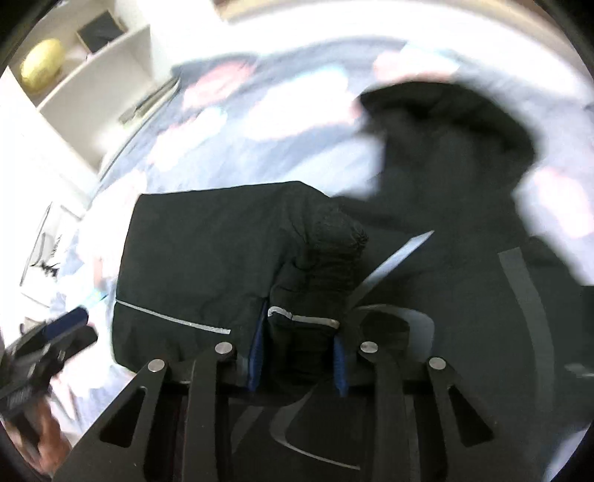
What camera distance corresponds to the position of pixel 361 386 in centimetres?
6.2

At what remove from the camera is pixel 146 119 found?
71.1 centimetres

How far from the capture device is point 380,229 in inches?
9.74

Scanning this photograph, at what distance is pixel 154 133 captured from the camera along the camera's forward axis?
2.231 ft

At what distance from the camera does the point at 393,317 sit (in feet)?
0.67

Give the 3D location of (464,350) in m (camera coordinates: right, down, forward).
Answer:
(0.171, 0.105, 0.164)

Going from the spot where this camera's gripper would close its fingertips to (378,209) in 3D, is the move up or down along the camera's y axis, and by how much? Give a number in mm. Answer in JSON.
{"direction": "up", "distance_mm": 80}

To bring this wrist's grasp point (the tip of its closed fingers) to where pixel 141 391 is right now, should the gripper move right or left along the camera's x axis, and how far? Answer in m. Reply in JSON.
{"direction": "left", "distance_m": 0.051}

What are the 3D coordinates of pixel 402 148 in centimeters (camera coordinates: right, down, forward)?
(15.9, -14.3, 28.7)

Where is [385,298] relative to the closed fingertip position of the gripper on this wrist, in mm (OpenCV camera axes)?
(92, 17, 85)

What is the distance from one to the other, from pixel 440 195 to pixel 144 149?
87.7cm

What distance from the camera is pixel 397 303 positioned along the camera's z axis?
21.0cm

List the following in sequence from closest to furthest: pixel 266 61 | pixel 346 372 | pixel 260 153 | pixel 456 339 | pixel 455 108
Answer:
pixel 346 372 → pixel 456 339 → pixel 455 108 → pixel 260 153 → pixel 266 61

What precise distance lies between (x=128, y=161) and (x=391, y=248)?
89.9cm

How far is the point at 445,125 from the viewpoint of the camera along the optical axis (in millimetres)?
266

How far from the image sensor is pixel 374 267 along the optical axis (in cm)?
23.1

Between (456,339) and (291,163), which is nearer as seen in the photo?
(456,339)

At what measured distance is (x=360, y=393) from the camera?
0.06 meters

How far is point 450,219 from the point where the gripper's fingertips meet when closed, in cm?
22.0

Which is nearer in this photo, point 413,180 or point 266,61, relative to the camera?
point 413,180

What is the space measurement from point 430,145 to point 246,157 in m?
0.34

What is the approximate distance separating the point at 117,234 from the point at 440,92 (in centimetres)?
76.0

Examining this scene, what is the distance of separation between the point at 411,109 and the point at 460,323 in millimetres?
316

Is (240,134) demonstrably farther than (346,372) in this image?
Yes

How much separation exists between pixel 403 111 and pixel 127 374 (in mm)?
636

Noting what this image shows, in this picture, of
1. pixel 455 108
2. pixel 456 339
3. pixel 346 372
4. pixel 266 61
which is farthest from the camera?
pixel 266 61

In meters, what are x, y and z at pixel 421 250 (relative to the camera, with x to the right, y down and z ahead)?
(0.138, 0.005, 0.221)
